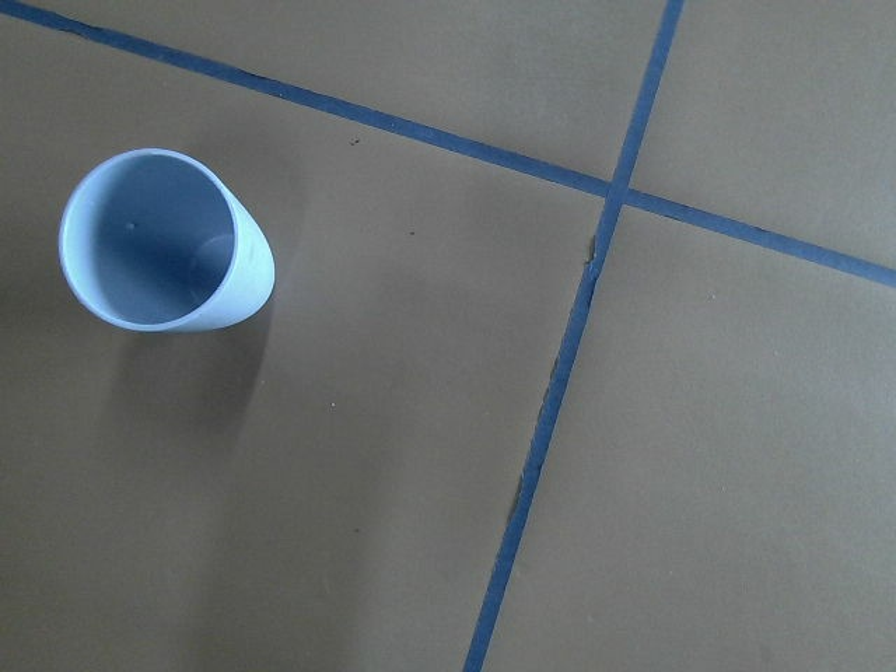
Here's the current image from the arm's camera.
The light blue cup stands 4.1in high.
